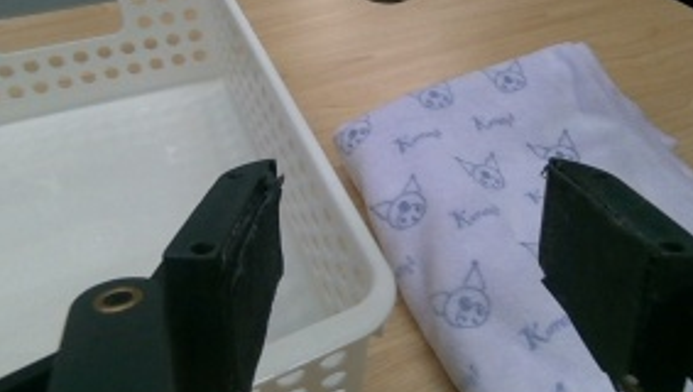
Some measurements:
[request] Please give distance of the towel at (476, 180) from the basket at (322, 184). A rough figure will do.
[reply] 4 in
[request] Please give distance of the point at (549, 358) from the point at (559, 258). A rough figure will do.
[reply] 5 in
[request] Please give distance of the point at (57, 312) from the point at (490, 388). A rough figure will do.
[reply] 8 in
